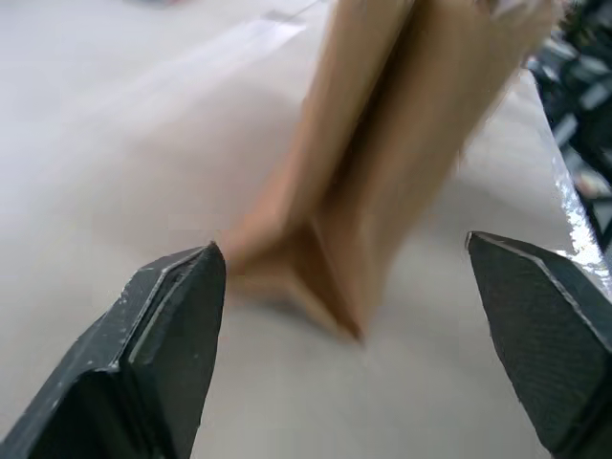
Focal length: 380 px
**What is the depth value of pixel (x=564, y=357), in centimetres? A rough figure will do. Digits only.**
6

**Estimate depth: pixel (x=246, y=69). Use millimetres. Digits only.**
338

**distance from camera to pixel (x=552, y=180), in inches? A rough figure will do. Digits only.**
14

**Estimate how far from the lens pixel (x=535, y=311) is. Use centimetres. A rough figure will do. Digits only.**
7

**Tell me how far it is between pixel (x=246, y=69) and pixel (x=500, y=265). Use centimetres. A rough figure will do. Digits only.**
31

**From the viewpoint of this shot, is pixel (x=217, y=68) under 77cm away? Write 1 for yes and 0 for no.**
1

